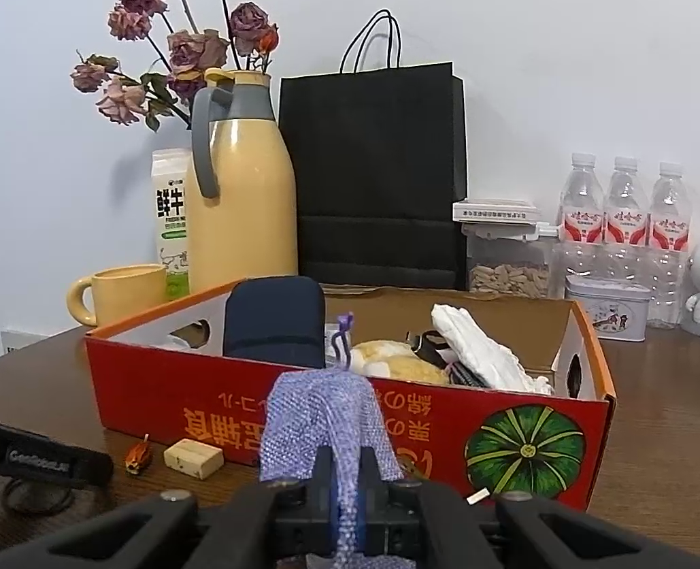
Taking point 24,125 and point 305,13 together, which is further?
point 24,125

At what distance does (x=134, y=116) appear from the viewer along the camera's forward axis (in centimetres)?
65.9

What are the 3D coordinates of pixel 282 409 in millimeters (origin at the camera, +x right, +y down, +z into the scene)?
(-21, 38, 152)

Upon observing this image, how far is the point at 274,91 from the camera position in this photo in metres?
0.770

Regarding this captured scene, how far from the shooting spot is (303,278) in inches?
14.85

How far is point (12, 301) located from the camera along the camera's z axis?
1.132m

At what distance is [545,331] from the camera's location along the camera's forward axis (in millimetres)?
421

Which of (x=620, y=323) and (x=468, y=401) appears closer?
(x=468, y=401)

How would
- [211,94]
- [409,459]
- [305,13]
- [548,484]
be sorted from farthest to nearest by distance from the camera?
[305,13]
[211,94]
[409,459]
[548,484]

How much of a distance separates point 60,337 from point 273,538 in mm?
592

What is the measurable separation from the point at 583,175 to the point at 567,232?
8.6 cm

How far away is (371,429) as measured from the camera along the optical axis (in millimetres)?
146

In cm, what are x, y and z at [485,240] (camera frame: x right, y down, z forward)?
(16.1, -5.4, 59.1)

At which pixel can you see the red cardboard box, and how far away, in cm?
(241,392), 26.8 cm

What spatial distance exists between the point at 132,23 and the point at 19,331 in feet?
2.979

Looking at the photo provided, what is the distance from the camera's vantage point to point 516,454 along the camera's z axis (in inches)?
8.72

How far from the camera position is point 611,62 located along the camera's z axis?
23.57 inches

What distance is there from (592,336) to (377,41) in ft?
1.922
